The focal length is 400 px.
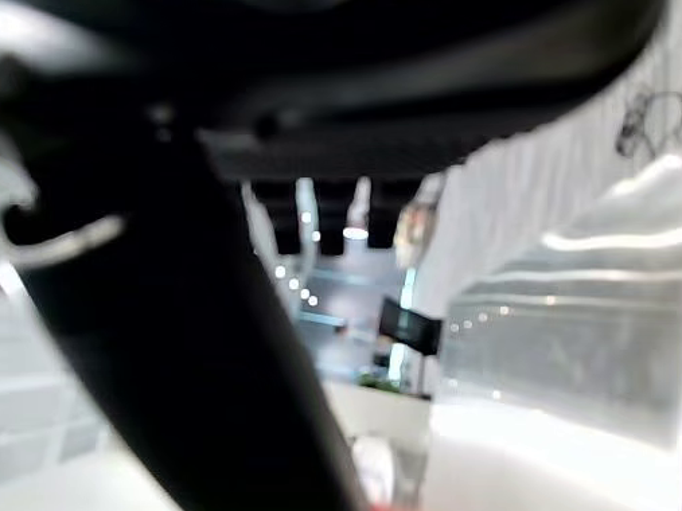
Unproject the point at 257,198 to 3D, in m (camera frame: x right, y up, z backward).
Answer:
(-0.028, 0.019, -0.136)

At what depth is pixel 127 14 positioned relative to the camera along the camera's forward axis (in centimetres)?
4.3

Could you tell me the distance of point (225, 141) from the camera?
0.203 ft

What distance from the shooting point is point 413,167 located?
7.6cm

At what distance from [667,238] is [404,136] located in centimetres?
21.3

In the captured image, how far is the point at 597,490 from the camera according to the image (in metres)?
0.226

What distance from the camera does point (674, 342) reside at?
196 mm

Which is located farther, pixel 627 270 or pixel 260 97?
pixel 627 270

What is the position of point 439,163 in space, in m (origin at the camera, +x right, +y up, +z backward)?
(0.018, 0.017, -0.075)

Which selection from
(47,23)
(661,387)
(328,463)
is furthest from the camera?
(661,387)

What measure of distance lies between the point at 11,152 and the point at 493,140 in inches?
2.72

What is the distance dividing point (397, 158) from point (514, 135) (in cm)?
1.9

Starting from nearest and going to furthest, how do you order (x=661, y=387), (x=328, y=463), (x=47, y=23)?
1. (x=47, y=23)
2. (x=328, y=463)
3. (x=661, y=387)

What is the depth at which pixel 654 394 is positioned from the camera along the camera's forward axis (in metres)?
0.203

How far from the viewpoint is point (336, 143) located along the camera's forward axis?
0.215ft

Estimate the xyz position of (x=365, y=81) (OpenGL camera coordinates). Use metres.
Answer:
(0.003, 0.023, -0.053)

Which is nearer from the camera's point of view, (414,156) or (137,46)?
(137,46)

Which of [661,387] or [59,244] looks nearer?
[59,244]

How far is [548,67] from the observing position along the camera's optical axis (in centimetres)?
5.6

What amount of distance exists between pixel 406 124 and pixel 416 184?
62mm

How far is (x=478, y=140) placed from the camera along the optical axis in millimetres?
68
